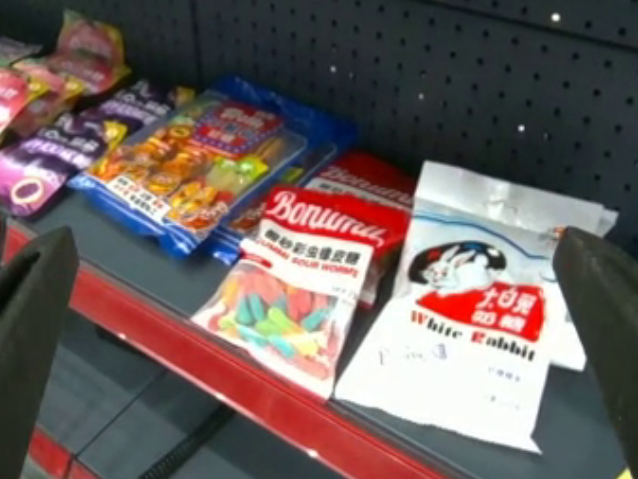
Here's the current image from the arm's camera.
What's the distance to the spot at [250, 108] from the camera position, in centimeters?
Maybe 66.1 centimeters.
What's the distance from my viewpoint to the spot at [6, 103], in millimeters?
I'd say 672 millimeters.
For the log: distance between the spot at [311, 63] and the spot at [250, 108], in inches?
3.0 inches or so.
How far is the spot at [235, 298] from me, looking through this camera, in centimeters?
I'd estimate 48.6 centimeters.
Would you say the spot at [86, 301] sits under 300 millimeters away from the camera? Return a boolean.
False
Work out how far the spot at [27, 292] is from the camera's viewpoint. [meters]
Roughly 0.099 meters from the viewpoint.
